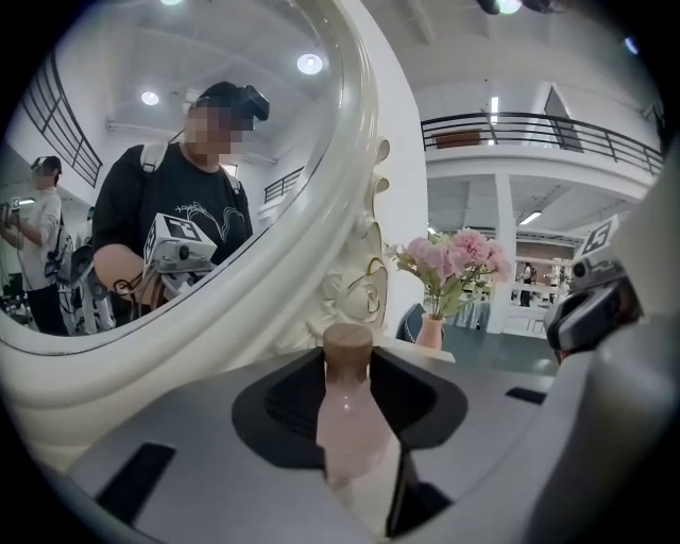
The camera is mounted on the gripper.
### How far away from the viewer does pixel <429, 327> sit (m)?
Around 0.284 m

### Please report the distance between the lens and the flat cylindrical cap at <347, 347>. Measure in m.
Around 0.089 m

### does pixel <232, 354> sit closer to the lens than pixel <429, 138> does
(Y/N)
Y

